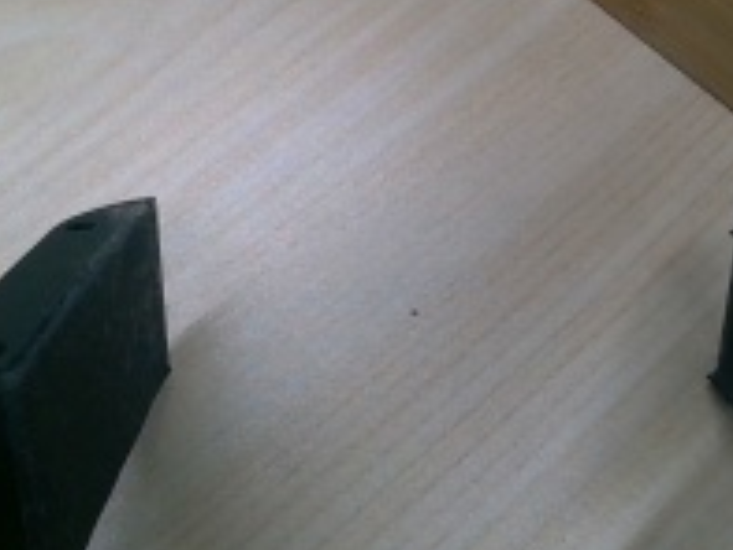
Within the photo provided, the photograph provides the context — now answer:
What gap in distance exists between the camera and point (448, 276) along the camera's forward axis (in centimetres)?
11.0

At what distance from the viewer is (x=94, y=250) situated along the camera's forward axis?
0.079 m

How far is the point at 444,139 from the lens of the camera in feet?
0.392

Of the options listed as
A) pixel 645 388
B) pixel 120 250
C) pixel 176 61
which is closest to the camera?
pixel 120 250

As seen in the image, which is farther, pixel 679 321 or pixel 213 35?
pixel 213 35

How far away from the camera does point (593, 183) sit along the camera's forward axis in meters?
0.116

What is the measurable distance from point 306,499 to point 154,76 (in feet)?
0.227

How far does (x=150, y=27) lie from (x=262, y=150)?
31 millimetres

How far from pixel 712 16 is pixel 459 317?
2.22 inches

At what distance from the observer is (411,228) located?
0.113 metres

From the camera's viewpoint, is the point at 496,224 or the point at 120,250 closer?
the point at 120,250

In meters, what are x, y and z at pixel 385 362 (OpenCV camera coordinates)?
(0.002, 0.011, 0.106)

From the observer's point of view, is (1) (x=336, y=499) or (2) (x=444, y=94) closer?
(1) (x=336, y=499)

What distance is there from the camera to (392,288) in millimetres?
110

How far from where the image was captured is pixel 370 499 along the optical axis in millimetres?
99

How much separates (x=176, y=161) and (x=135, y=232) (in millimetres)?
36

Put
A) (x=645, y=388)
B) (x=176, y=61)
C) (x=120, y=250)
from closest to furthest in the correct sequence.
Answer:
(x=120, y=250)
(x=645, y=388)
(x=176, y=61)

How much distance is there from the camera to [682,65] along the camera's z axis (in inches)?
4.81

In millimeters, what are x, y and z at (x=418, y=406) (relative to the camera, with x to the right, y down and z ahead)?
(7, 16, 103)

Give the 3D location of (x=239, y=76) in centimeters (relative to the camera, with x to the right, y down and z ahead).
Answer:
(-2.0, -3.1, 12.5)

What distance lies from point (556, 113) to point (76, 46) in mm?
77

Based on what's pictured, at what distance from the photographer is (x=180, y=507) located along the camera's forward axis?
3.89 inches

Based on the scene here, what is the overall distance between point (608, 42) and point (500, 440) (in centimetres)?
6.7
